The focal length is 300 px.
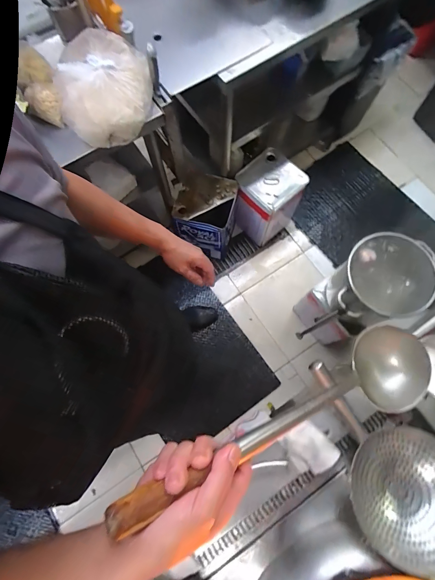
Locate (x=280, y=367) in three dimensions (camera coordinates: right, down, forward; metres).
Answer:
(0.325, 0.403, 1.565)

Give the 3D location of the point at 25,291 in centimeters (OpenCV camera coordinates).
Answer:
(-14.3, 0.1, 22.5)

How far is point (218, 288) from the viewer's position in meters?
1.671

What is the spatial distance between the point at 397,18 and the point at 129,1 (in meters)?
1.317

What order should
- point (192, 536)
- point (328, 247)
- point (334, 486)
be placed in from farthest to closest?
point (328, 247)
point (334, 486)
point (192, 536)

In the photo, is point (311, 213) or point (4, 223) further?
point (311, 213)

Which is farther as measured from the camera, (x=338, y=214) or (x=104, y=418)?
(x=338, y=214)

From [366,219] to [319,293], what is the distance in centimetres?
81.4

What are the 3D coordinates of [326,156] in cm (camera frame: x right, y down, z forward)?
(69.7, -85.9, 194.4)

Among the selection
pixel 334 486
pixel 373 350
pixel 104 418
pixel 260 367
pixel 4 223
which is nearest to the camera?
pixel 4 223

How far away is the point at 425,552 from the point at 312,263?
1318 millimetres

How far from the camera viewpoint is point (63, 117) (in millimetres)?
767

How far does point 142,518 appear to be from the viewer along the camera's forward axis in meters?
0.263

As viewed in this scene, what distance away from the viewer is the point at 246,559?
68.6 centimetres

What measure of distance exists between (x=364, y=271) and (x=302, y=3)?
0.864 meters

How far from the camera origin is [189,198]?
53.00 inches

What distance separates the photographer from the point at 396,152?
2.040 meters

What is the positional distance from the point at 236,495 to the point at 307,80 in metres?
1.545

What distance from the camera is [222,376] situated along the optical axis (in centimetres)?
150.4

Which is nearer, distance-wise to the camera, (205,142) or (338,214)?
(205,142)

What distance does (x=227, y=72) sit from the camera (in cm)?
85.4

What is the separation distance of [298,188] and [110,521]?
1.379 meters

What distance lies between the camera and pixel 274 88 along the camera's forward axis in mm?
1467
